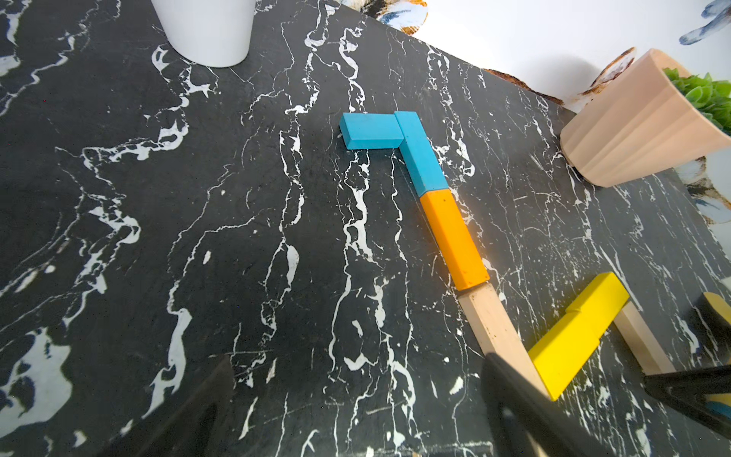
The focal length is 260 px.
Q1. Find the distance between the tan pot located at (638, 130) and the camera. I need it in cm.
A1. 30.1 centimetres

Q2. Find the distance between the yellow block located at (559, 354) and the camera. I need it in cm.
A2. 21.3 centimetres

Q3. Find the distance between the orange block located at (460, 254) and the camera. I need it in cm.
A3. 22.1 centimetres

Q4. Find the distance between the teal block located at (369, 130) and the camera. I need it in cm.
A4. 24.1 centimetres

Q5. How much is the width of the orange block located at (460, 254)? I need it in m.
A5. 0.030 metres

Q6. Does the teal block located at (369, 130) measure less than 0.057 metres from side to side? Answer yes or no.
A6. yes

